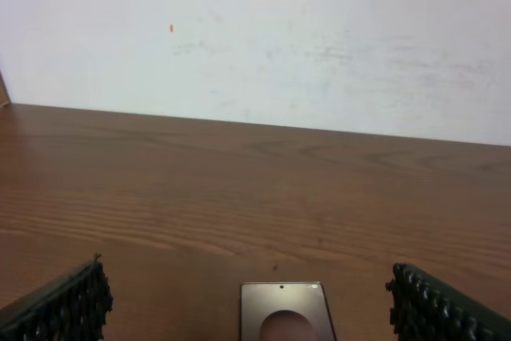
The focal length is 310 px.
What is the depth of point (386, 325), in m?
0.262
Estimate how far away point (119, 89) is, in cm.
58.6
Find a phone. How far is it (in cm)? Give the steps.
Pixel: (286, 315)
Edges: (240, 311), (328, 311)
Span in pixels = 328 - 240 = 88 px
Actual span ≈ 7.5 cm
Distance = focal length × actual span / span in pixels = 310 × 7.5 / 88 = 26.4 cm
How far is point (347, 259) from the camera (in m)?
0.324
